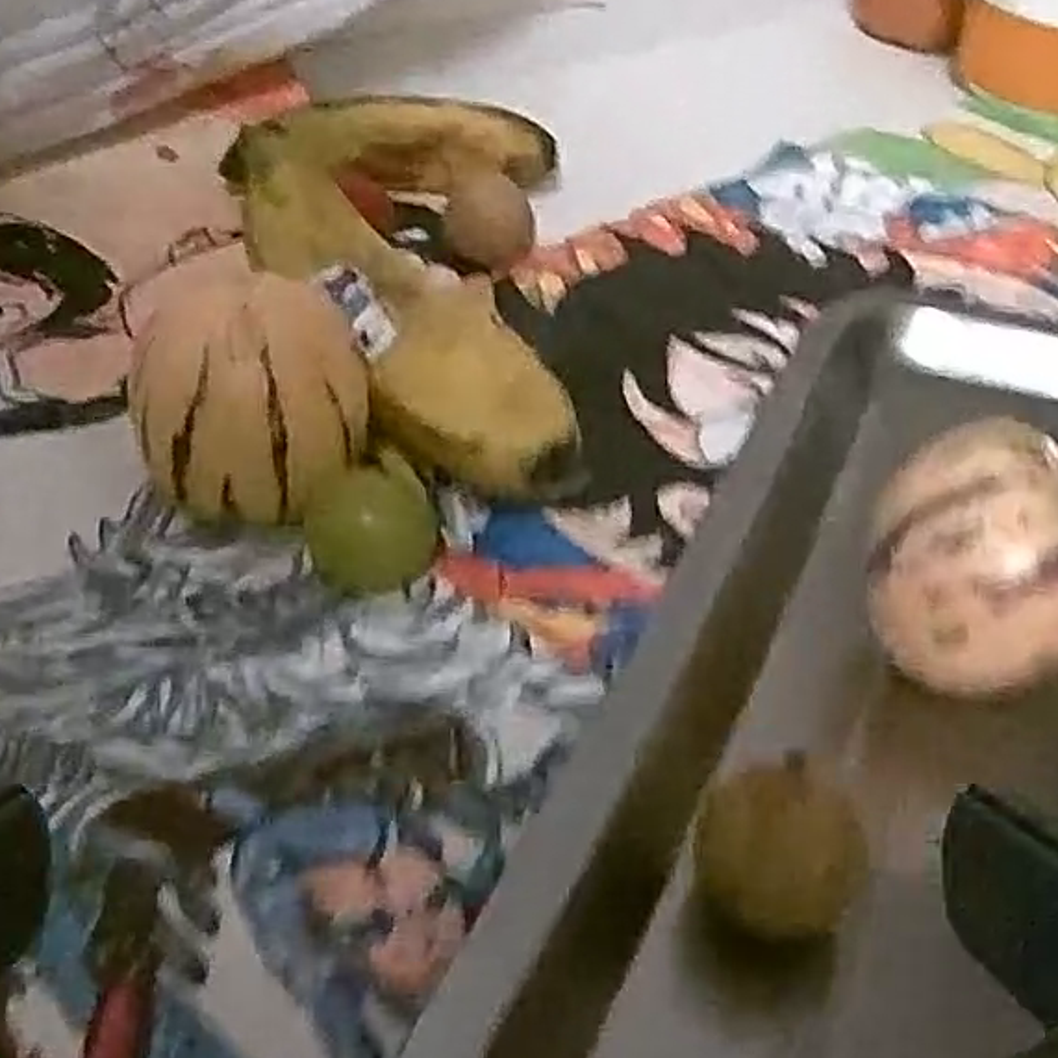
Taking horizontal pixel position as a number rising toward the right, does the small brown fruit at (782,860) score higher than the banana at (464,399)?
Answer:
yes
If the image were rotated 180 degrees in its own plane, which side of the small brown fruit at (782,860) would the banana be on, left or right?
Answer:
right
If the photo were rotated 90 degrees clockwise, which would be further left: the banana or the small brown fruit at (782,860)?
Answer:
the small brown fruit
